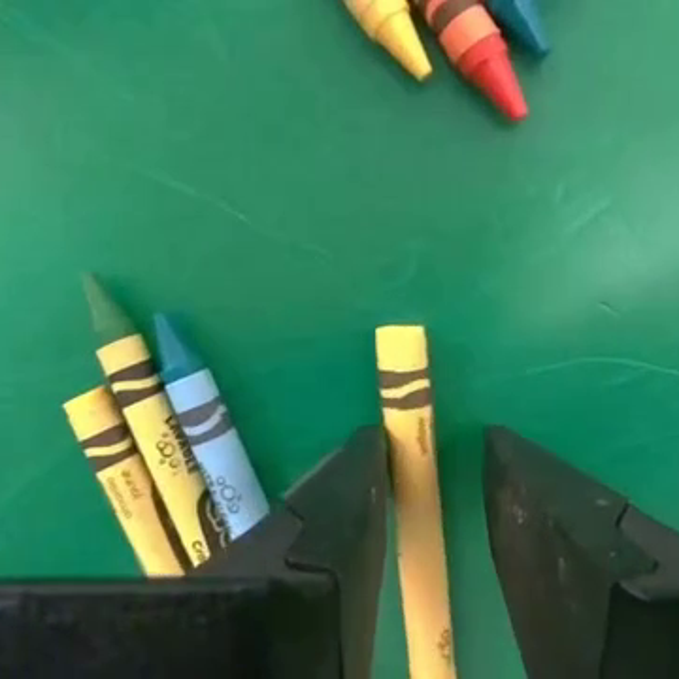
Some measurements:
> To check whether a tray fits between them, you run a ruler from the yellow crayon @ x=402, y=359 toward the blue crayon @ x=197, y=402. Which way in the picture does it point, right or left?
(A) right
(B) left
B
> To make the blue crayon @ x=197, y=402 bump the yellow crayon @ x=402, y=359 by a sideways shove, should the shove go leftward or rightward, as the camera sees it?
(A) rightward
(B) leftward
A
